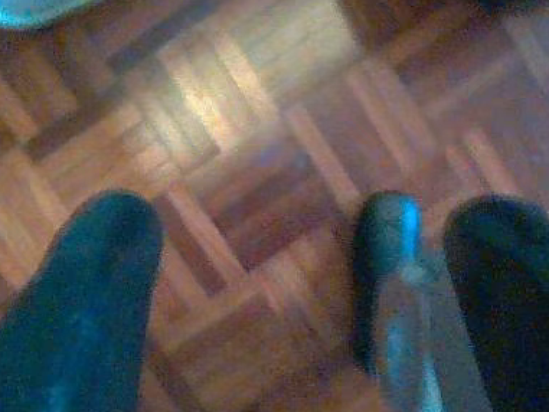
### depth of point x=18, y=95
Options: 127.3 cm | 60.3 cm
60.3 cm

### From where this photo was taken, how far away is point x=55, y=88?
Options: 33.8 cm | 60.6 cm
60.6 cm

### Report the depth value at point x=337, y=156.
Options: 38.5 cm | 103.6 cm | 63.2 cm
63.2 cm

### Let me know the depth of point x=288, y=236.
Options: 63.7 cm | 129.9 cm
63.7 cm

